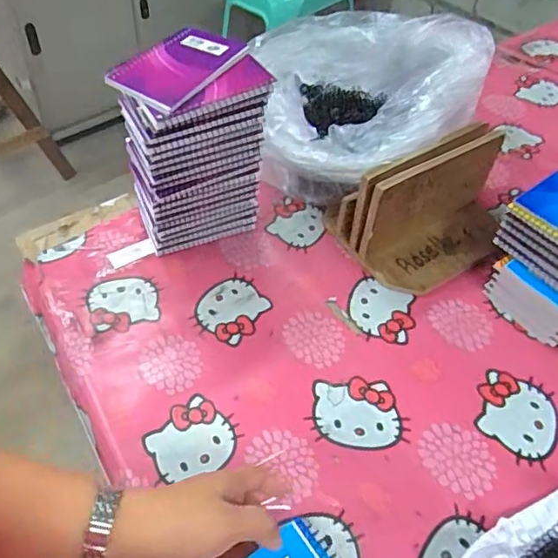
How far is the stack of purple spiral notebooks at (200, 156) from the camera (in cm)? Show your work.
Endpoints: (188, 28), (188, 249)
True size ≈ 25.4 cm
Apparent size = 249 - 28 = 221 px
Focal length ≈ 550 px
Depth = focal length · true size / apparent size = 550 · 25.4 / 221 = 63.2 cm
